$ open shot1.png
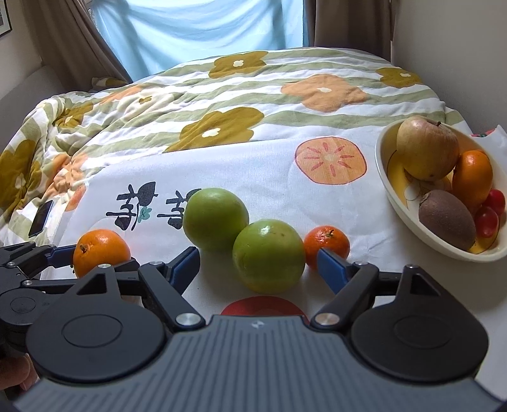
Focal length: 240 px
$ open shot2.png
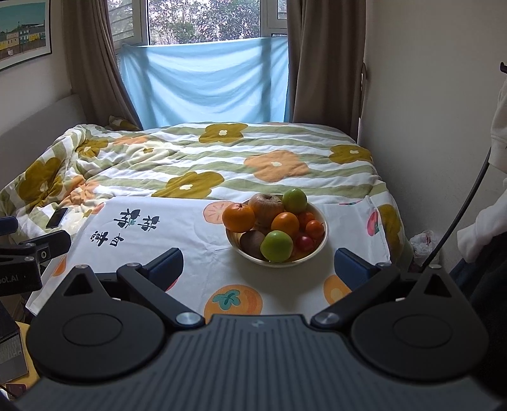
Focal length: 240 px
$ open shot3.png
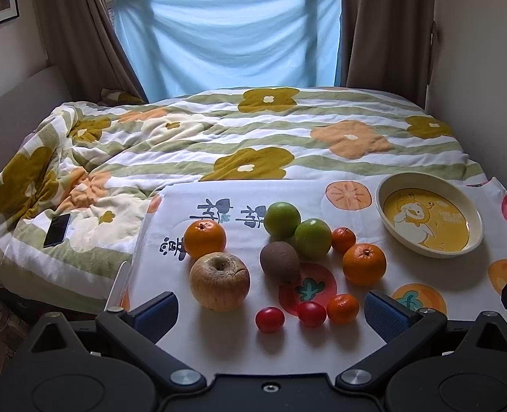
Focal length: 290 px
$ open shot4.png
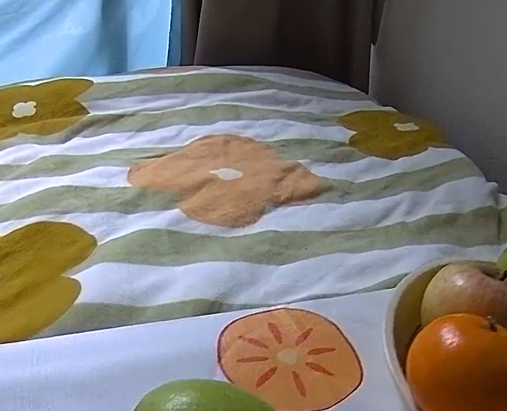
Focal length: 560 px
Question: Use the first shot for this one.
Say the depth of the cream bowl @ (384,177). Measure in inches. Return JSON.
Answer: {"value_in": 7.3}

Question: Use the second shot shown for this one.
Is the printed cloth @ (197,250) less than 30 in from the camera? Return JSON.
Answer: {"value": true}

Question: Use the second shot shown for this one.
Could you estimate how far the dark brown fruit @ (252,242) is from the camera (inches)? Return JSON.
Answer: {"value_in": 16.2}

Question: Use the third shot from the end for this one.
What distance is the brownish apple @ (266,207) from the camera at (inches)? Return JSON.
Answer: {"value_in": 17.7}

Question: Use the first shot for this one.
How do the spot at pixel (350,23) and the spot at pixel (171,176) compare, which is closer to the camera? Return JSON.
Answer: {"value": "spot at pixel (171,176)"}

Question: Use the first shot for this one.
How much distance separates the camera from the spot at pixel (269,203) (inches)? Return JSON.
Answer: {"value_in": 9.0}

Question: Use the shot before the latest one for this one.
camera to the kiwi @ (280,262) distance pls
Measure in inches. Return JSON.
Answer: {"value_in": 14.1}

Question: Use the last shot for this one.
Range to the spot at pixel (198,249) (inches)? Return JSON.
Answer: {"value_in": 27.4}

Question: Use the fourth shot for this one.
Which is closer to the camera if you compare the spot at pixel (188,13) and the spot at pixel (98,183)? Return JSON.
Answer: {"value": "spot at pixel (98,183)"}

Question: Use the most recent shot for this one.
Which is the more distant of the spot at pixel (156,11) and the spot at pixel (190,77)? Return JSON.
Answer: {"value": "spot at pixel (156,11)"}

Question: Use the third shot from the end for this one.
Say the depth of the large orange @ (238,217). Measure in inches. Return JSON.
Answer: {"value_in": 16.5}

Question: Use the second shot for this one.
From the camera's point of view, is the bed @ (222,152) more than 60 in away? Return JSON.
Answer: {"value": false}

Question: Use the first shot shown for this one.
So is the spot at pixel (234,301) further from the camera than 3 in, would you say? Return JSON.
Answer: {"value": true}

